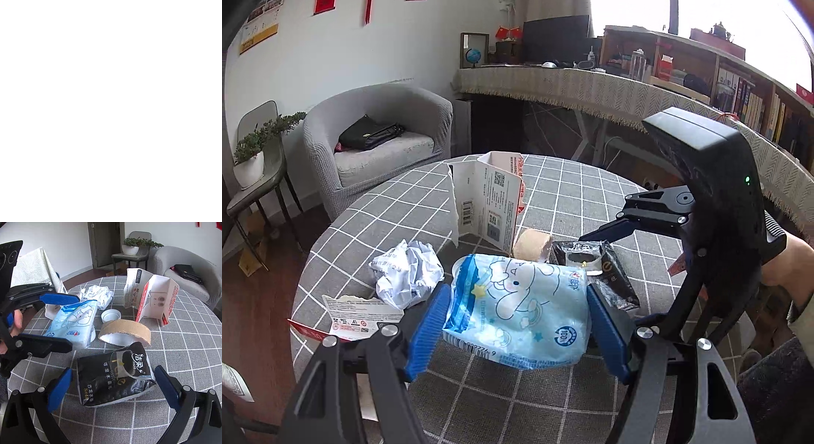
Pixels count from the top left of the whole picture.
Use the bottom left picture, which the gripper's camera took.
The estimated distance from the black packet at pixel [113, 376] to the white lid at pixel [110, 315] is 0.107 m.
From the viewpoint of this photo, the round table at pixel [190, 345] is 0.128 m away.
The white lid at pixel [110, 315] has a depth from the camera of 0.174 m.
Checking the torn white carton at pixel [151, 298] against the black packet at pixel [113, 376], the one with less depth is the black packet.
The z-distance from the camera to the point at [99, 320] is 0.173 m.
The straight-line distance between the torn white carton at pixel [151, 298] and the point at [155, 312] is 0.024 m.
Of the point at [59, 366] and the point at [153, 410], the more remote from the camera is the point at [59, 366].
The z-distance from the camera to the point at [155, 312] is 0.158 m.
